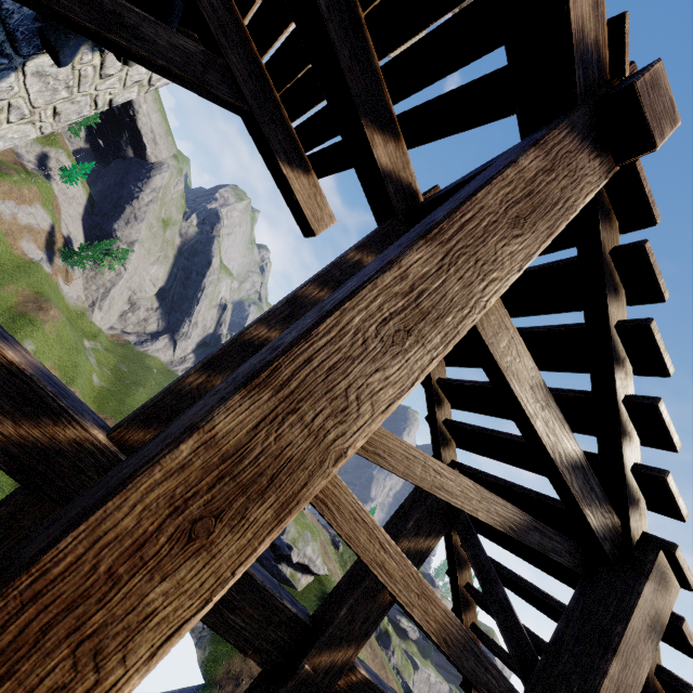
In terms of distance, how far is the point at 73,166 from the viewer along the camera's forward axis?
5853 cm

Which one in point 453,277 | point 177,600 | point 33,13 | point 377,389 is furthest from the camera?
point 33,13

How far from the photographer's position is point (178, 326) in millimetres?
79125

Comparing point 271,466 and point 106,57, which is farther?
point 106,57

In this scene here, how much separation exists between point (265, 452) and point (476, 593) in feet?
10.5

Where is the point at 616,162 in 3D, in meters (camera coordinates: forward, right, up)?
(1.62, 1.26, 0.86)

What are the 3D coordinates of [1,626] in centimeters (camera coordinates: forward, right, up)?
(64, -63, -51)

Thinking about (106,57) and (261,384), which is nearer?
(261,384)

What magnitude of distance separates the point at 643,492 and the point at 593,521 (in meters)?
0.38

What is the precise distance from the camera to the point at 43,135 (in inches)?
2271

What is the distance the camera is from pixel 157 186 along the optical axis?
74.9 metres

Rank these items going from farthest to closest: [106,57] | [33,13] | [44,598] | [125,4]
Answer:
[106,57] > [33,13] > [125,4] > [44,598]

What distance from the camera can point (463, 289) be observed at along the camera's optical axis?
3.86 ft

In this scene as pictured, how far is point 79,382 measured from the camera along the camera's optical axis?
162 ft

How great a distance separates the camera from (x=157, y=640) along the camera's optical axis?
0.75 m

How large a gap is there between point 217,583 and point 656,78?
8.13 ft

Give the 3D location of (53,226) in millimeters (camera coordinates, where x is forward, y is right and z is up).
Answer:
(57312, -48447, 19791)

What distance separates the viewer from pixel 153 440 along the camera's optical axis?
2.98 ft

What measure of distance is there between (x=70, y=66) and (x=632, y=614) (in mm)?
6561

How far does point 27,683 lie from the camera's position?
2.14 feet

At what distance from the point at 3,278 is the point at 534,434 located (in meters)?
63.3

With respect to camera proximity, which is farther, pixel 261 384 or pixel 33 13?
pixel 33 13

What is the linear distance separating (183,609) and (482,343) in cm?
128
